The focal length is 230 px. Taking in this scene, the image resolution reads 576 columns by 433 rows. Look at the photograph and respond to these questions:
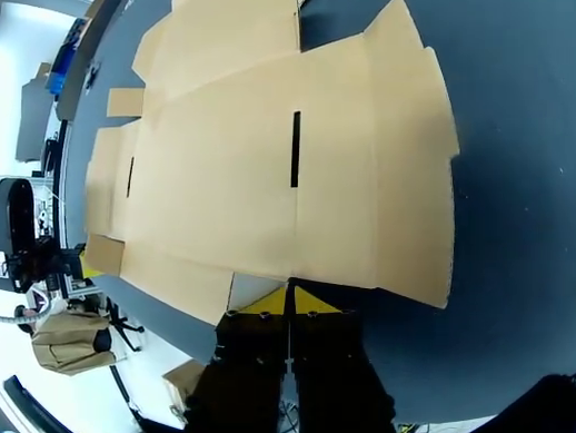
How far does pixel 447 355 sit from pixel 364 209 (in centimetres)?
10.1

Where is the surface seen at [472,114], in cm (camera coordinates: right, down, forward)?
(9.6, -5.3, 8.6)

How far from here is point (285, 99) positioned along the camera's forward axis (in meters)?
0.134

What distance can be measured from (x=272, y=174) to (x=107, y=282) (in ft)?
1.072

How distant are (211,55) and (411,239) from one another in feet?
0.680

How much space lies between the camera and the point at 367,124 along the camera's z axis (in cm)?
11.2

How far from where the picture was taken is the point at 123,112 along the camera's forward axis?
0.656 feet

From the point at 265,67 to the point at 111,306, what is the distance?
2.554 metres

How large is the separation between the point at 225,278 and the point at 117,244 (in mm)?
174

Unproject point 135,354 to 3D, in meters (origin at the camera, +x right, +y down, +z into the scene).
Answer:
(-1.625, 1.483, 1.774)

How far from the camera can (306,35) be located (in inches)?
4.94

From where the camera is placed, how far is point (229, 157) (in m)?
0.153

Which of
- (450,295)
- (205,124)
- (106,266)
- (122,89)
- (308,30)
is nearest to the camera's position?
(450,295)

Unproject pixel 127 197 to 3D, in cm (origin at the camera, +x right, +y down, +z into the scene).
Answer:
(-18.5, -2.0, 22.3)

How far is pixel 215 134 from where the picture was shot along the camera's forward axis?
0.522 feet

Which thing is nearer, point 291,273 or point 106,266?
point 291,273

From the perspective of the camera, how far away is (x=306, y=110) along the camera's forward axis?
127mm

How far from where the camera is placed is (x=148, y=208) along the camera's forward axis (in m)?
0.200

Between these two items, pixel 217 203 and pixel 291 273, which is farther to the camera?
pixel 217 203

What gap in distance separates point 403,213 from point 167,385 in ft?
4.045

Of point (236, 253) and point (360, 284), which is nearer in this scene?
point (360, 284)

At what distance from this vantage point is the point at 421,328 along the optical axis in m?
0.101

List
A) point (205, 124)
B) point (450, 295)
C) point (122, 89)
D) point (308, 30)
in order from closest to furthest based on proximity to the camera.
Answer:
point (450, 295)
point (308, 30)
point (205, 124)
point (122, 89)
